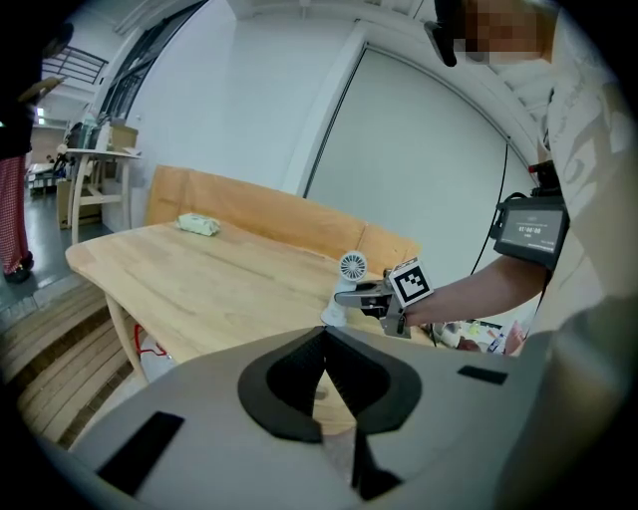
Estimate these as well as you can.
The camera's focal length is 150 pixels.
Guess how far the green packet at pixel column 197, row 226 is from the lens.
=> 51.2 cm.
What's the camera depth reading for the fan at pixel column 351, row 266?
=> 30.4 cm.
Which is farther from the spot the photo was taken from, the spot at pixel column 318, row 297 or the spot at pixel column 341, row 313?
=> The spot at pixel column 318, row 297.
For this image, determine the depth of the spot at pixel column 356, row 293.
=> 29.9 cm.
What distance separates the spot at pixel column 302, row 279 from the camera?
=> 50.6 cm.
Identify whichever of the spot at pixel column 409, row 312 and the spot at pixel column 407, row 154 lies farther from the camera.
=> The spot at pixel column 407, row 154.
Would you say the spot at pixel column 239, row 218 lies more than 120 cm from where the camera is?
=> No.
